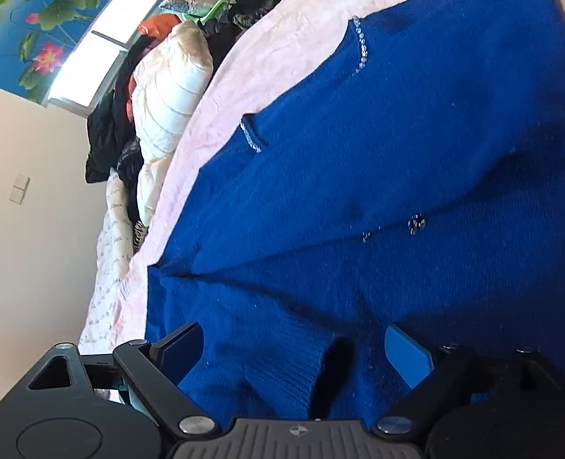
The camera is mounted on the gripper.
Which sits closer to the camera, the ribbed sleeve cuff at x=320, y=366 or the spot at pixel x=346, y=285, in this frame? The ribbed sleeve cuff at x=320, y=366 is in front.
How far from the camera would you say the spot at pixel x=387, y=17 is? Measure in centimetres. About 22 centimetres from the camera.
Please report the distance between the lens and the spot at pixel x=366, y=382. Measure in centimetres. The spot at pixel x=366, y=382 sits about 14 centimetres away.
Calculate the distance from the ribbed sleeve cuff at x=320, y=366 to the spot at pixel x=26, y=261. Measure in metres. About 2.18 metres, straight-line.
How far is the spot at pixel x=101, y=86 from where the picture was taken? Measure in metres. Maybe 1.83 metres.
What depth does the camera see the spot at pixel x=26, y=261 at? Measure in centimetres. Estimated at 162 centimetres.
